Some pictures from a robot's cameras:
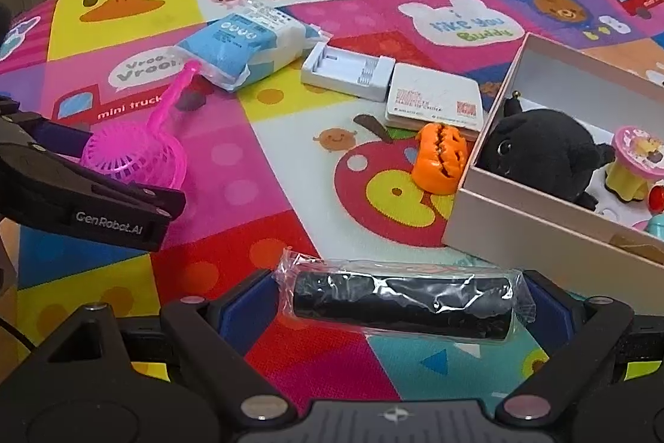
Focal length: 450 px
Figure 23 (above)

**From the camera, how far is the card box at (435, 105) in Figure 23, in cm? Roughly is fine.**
36cm

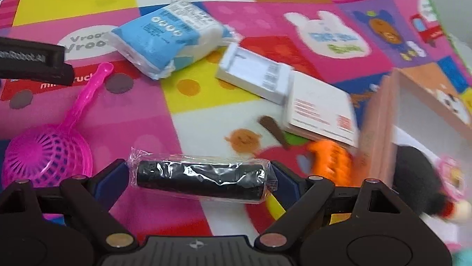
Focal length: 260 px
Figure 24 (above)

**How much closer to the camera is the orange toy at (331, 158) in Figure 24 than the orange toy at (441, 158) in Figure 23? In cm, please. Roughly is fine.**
11cm

